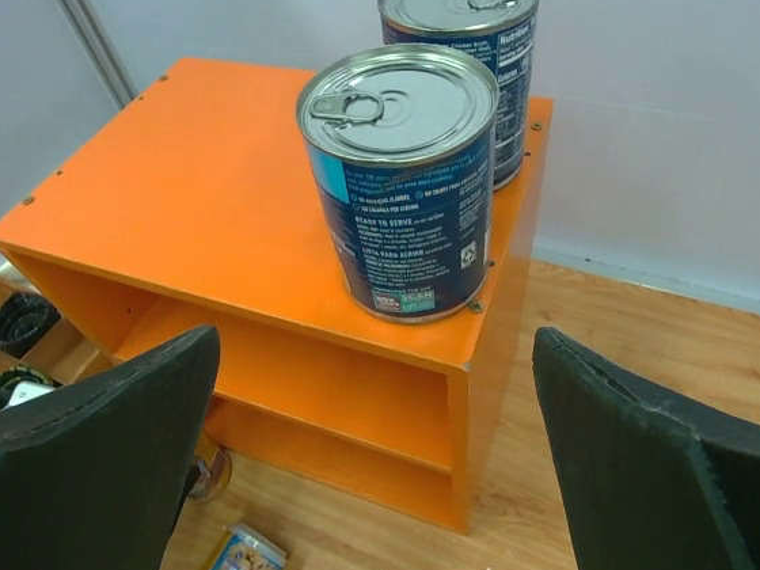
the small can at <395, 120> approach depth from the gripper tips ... 4 in.
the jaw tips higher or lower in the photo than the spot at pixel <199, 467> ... Higher.
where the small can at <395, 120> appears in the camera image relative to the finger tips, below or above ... Above.
